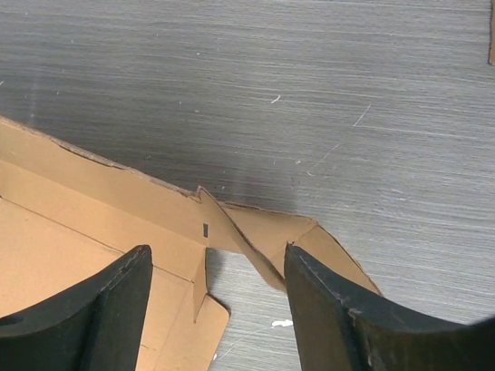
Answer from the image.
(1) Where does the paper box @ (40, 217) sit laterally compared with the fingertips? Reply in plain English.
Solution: 210 millimeters left, more or less.
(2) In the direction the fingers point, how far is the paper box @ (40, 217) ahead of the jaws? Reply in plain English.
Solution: Roughly 177 millimeters.
